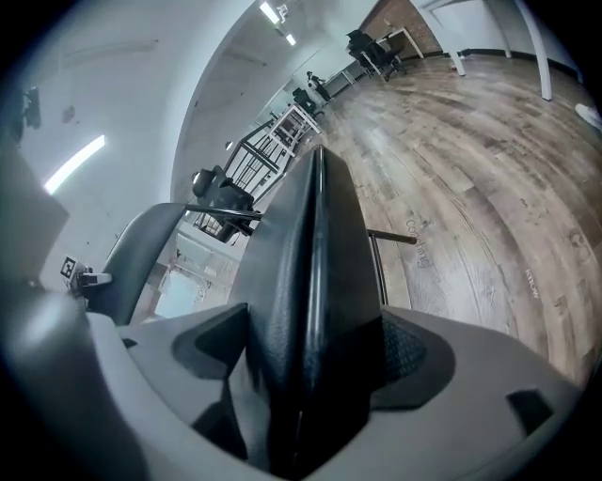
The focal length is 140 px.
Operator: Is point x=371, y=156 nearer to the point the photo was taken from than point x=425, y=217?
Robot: No.
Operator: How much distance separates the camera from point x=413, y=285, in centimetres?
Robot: Approximately 39.3 cm.
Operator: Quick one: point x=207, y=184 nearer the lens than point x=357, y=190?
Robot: No.
